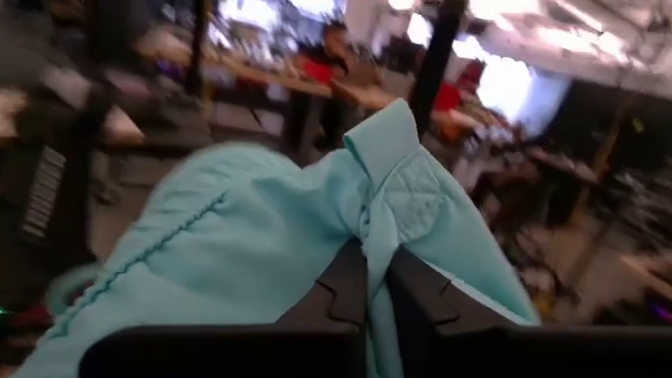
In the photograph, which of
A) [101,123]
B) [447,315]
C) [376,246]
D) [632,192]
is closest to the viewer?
[447,315]

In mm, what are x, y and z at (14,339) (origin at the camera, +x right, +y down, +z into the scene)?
(-284, 134, 304)

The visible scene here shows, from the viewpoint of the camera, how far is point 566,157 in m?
2.55

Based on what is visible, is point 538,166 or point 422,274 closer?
point 422,274

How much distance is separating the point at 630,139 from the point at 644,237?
0.64 meters

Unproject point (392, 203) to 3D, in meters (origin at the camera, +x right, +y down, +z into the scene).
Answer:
(0.017, 0.005, 0.107)

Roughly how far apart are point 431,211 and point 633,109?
2938 millimetres

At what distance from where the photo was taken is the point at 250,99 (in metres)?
2.90

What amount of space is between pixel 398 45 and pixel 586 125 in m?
1.58

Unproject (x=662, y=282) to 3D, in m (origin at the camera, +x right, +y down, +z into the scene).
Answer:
(1.653, 0.472, 1.735)

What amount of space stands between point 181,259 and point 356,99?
97.90 inches

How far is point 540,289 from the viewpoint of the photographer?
2486 millimetres

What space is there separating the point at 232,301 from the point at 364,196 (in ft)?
0.17

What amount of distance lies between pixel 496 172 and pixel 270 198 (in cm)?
319.9

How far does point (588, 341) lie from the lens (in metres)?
0.04

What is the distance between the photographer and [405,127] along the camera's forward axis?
11.8cm

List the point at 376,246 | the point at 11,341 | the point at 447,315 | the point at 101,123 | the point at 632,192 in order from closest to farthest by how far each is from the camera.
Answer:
the point at 447,315 → the point at 376,246 → the point at 11,341 → the point at 101,123 → the point at 632,192

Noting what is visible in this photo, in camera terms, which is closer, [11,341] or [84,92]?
[11,341]

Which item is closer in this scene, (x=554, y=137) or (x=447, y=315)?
(x=447, y=315)

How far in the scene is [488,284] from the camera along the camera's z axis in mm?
106

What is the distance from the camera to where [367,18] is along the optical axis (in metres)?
2.98

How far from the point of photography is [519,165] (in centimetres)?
283.4

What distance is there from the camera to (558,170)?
101.77 inches
